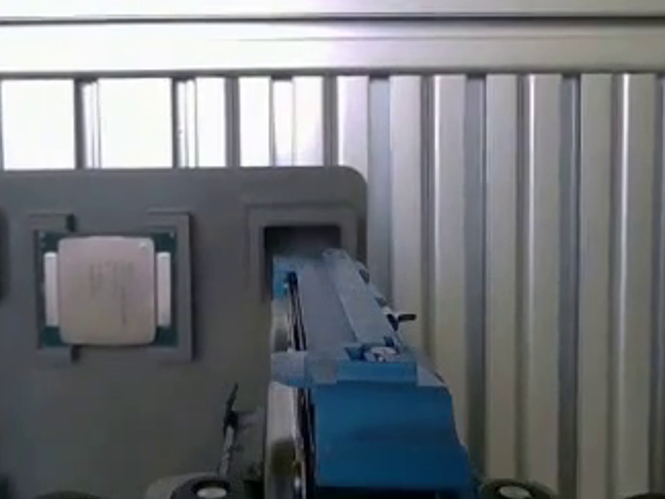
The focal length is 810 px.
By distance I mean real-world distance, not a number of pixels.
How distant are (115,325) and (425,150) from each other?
0.14 meters

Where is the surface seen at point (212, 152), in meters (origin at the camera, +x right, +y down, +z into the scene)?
(-0.049, -0.039, 0.324)

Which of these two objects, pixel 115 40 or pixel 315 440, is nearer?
pixel 315 440

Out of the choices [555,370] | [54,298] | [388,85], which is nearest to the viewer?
[54,298]

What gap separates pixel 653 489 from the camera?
0.36m

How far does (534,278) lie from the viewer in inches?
13.62

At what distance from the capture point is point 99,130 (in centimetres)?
31.9

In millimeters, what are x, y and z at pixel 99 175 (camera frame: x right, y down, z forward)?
(-93, -29, 314)

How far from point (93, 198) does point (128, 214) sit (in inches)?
0.61

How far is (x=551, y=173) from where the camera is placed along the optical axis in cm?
34.1

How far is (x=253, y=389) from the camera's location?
1.084ft

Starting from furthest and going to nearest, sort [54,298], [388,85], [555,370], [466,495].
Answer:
[555,370] → [388,85] → [54,298] → [466,495]

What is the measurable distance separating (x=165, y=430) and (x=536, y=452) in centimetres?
15.7

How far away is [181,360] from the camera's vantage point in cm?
32.0

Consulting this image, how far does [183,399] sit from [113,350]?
0.04 metres

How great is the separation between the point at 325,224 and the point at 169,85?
0.09 metres

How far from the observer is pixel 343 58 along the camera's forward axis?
325mm

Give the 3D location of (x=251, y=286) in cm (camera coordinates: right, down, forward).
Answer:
(-3.3, 1.5, 32.4)

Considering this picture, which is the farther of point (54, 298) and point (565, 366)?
point (565, 366)

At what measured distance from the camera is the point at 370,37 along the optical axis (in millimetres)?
326

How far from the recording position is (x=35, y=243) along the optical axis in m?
0.31

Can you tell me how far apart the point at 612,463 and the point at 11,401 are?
0.835ft

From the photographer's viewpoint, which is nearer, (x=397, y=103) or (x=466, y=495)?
(x=466, y=495)
